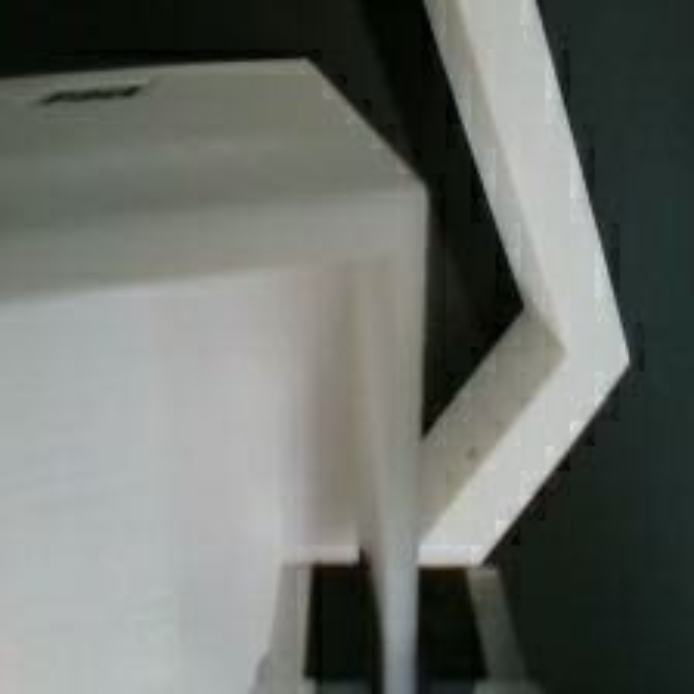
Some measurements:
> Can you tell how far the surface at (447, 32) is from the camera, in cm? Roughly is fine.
16
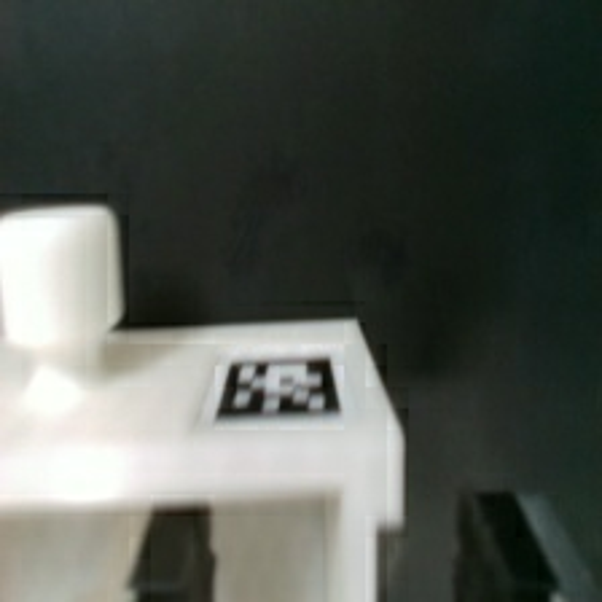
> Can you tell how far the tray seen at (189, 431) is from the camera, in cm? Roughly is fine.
7
